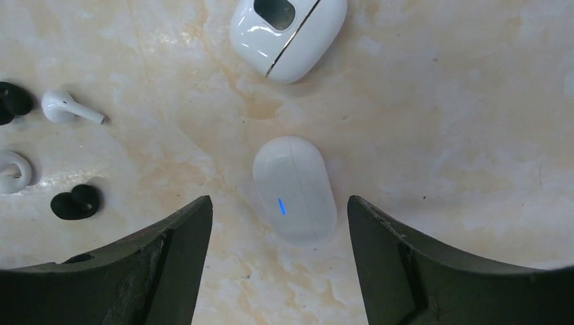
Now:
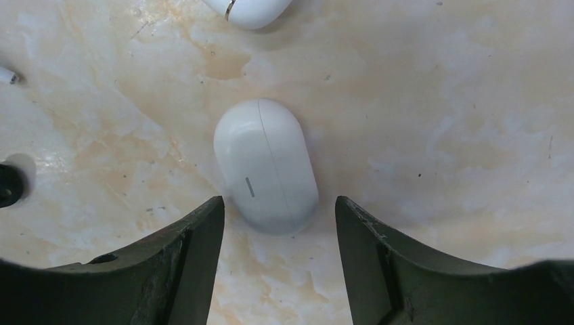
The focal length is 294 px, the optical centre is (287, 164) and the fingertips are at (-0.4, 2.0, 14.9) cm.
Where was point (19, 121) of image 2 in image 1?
[102, 151]
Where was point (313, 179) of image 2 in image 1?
[332, 200]
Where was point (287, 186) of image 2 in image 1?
[311, 205]
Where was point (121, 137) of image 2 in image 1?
[178, 164]
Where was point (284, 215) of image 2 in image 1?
[308, 230]
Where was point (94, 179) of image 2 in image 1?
[154, 197]
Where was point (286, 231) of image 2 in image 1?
[310, 243]
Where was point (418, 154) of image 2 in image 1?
[422, 179]
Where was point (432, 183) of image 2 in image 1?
[436, 204]
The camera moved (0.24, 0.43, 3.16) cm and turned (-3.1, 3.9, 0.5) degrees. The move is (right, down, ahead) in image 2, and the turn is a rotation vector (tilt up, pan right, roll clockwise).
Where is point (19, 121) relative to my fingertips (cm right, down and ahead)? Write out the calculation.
Match in image 1: (102, 151)
Lens distortion: small
Without the rotation = (102, 151) rotated by (3.1, -3.9, -0.5) degrees = (72, 136)
Disparity in x = 72 - 19 = 53 px
Pixels from centre = 72 - 287 = -215 px
Depth = (focal length · move right - pixels from centre · move ahead) / disparity = (294 · 0.24 - (-215) · 3.16) / 53 = (70.56 - (-679.4)) / 53 = 749.96 / 53 = 14.2 cm
Right of the camera ≈ -13.1 cm
Down from the camera ≈ -2.1 cm
Offset = (right, down, depth) - fingertips = (-13.1, -2.1, 14.2) - (-0.4, 2.0, 14.9) = (-12.7, -4.1, -0.7) cm
If I closed now, would that point be between the fingertips? no
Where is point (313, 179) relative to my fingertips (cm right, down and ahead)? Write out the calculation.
Match in image 1: (332, 200)
Lens distortion: small
Without the rotation = (332, 200) rotated by (3.1, -3.9, -0.5) degrees = (312, 183)
Disparity in y = 183 - 179 = 4 px, too small to triangulate
Estimated depth ≈ 13.9 cm
Right of the camera = (x - centre x) · depth / focal length = (313 - 287) · 13.9 / 294 = 1.2 cm
Down from the camera = (y - centre y) · depth / focal length = (179 - 164) · 13.9 / 294 = 0.7 cm
Offset = (right, down, depth) - fingertips = (1.2, 0.7, 13.9) - (-0.4, 2.0, 14.9) = (1.6, -1.3, -1.0) cm
If I closed now, would that point be between the fingertips? maybe
